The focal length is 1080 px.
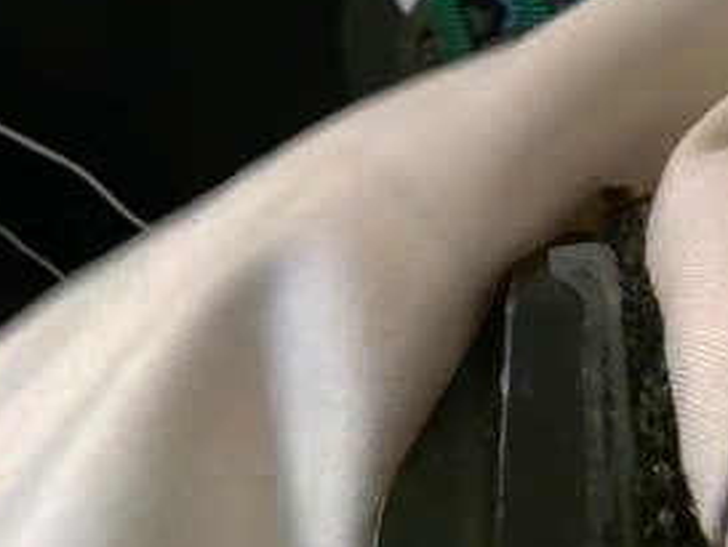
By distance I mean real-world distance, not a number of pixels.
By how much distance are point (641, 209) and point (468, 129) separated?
0.061ft

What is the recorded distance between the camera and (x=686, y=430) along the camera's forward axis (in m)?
0.064

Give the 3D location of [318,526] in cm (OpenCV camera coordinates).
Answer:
(-0.3, 1.6, 7.1)

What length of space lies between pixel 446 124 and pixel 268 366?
2.6 centimetres

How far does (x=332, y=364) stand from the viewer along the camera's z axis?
0.076 meters

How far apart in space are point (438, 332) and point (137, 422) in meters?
0.021

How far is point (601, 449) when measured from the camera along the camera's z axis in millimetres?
64

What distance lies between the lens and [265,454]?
0.253ft

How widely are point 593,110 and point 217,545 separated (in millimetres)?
47

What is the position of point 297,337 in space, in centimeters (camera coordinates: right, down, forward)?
(-0.5, 0.4, 7.9)

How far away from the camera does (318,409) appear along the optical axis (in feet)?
0.246

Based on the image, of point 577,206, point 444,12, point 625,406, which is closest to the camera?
point 625,406

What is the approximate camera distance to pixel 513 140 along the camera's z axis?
0.289ft

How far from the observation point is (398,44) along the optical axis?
1.653ft

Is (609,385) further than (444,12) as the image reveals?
No

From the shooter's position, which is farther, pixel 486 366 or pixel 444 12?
pixel 444 12

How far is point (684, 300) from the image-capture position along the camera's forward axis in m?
0.070

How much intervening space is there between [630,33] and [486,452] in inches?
1.83

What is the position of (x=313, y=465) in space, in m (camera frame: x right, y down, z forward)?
(-0.003, 0.012, 0.073)

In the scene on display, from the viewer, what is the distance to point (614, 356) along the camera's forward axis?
71 millimetres

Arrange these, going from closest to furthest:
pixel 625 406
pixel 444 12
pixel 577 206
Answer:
pixel 625 406, pixel 577 206, pixel 444 12

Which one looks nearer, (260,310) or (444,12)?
(260,310)
